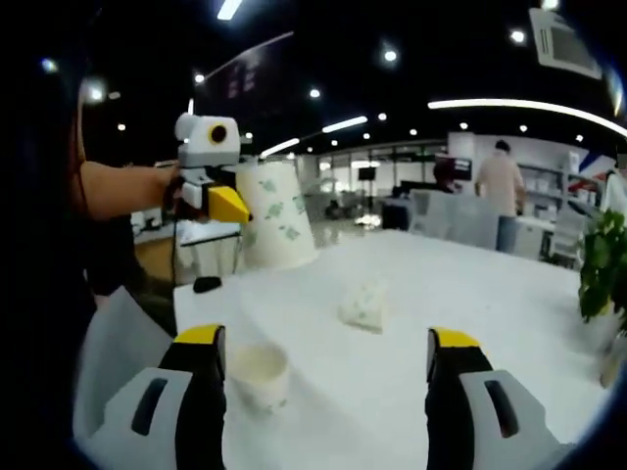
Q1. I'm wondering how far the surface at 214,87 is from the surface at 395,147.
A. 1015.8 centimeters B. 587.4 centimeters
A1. B

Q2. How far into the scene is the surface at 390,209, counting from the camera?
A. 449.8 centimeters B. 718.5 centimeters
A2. A

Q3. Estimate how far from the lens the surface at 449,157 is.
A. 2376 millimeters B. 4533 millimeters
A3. A

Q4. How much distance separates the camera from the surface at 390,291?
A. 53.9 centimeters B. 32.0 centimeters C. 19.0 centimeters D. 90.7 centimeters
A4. A

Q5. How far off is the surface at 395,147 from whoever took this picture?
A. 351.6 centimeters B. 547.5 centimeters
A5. B

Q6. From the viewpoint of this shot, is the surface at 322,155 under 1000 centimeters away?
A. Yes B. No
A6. A

